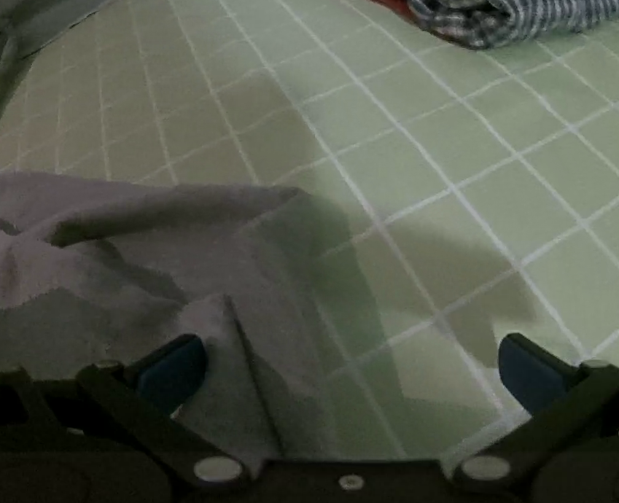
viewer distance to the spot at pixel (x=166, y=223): 20 cm.
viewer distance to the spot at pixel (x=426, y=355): 16 cm.
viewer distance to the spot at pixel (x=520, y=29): 20 cm.
